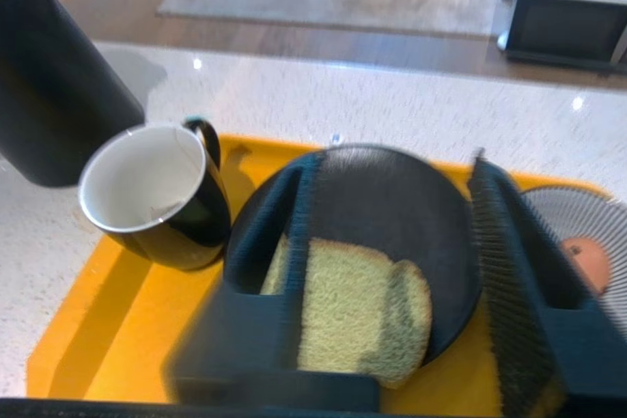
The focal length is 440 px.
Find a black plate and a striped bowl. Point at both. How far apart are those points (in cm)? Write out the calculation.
Black plate: pixel (388, 207), depth ≈ 36.5 cm
Striped bowl: pixel (577, 214), depth ≈ 30.6 cm
Difference across the image ≈ 12.7 cm
Depth difference = 36.5 - 30.6 = 5.9 cm
Total distance = √(difference across the image² + depth difference²) = √(12.7² + 5.9²) = 14.0 cm
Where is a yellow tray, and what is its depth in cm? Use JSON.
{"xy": [134, 300], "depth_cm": 35.5}
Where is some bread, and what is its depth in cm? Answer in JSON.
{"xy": [367, 313], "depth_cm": 30.0}
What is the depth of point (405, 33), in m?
1.746
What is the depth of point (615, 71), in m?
1.569
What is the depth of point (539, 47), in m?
1.573
